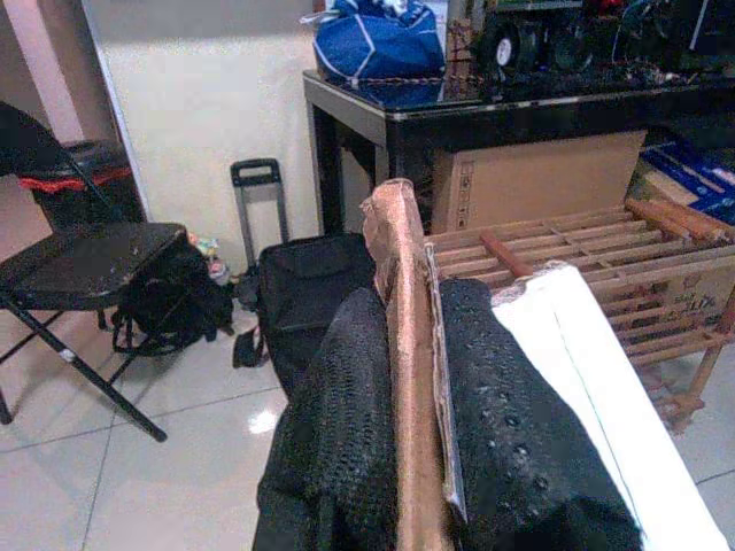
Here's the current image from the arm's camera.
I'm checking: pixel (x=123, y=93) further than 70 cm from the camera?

Yes

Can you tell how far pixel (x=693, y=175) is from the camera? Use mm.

1051 mm

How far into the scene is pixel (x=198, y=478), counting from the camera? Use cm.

94.5 cm

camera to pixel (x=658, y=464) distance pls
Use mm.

113 mm

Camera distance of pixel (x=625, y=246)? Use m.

0.838 m

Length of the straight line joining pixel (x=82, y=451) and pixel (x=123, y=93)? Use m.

0.899 m

